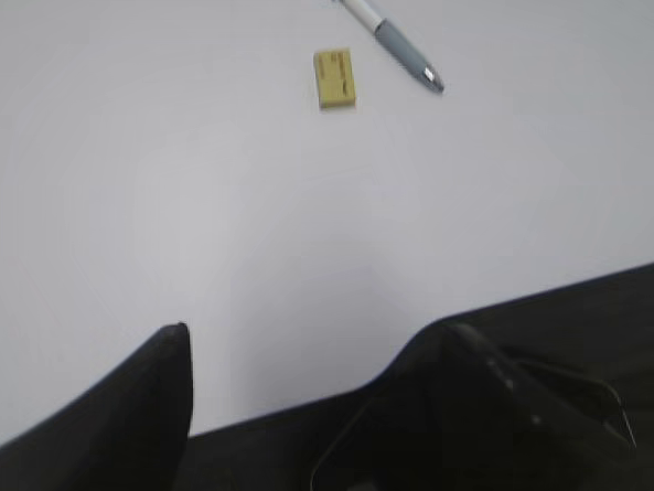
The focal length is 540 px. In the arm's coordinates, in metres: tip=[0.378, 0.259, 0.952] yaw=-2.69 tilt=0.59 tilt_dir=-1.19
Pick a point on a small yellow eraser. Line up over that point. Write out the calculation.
Small yellow eraser: pixel (334, 70)
Spot straight below the gripper: (289, 349)
Offset right in the image ≈ 0.024 m
Offset up in the image ≈ 0.162 m
Image right, in the arm's axes = (cos(yaw), sin(yaw)) = (cos(-2.69), sin(-2.69)) = (-0.900, -0.436)
Image up, in the arm's axes = (-sin(yaw), cos(yaw)) = (0.436, -0.900)
Move = offset right * image right + offset up * image up = 0.024 * (-0.900, -0.436) + 0.162 * (0.436, -0.900) = (0.049, -0.156) m
Target = tip + move = (0.378, 0.259) + (0.049, -0.156) = (0.427, 0.103) m
Distance to move = sqrt(0.049^2 + (-0.156)^2) = 0.164 m
Already lined up (within 0.02 m)? 0.164 >= 0.02, so no
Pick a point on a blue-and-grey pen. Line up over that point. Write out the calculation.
Blue-and-grey pen: pixel (400, 47)
Spot straight below the gripper: (289, 349)
Offset right in the image ≈ 0.064 m
Offset up in the image ≈ 0.179 m
Image right, in the arm's axes = (cos(yaw), sin(yaw)) = (cos(-2.69), sin(-2.69)) = (-0.900, -0.436)
Image up, in the arm's axes = (-sin(yaw), cos(yaw)) = (0.436, -0.900)
Move = offset right * image right + offset up * image up = 0.064 * (-0.900, -0.436) + 0.179 * (0.436, -0.900) = (0.020, -0.189) m
Target = tip + move = (0.378, 0.259) + (0.020, -0.189) = (0.398, 0.070) m
Distance to move = sqrt(0.020^2 + (-0.189)^2) = 0.190 m
Already lined up (within 0.02 m)? 0.190 >= 0.02, so no
